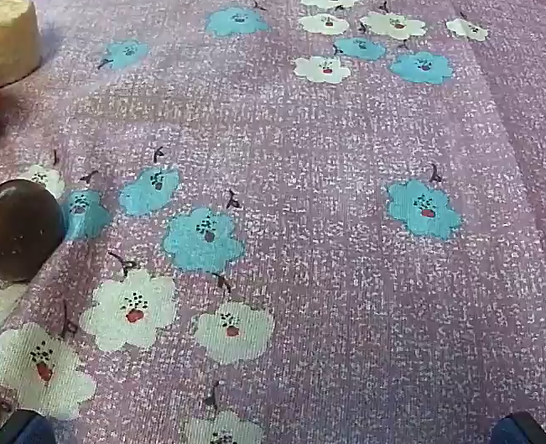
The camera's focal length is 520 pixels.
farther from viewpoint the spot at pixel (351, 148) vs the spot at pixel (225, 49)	The spot at pixel (225, 49)
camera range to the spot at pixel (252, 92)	179 mm
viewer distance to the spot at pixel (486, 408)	111 mm
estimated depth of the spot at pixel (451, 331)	123 mm
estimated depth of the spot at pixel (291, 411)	112 mm
